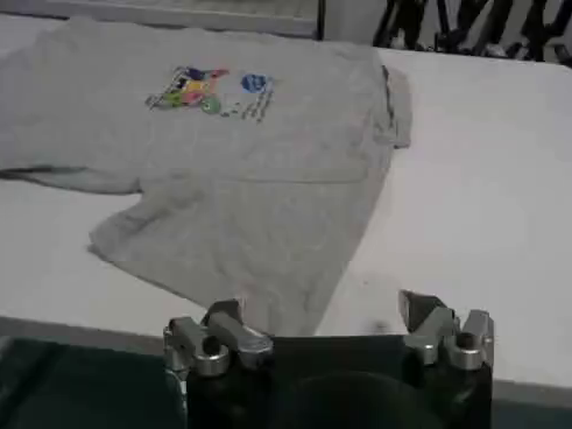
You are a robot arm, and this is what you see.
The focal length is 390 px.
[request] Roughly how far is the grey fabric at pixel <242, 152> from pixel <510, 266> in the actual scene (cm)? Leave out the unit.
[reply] 27
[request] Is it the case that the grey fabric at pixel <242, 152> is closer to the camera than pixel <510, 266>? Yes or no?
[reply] no
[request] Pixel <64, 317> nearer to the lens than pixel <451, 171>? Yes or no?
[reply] yes
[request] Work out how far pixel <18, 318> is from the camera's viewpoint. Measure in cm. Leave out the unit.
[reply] 26
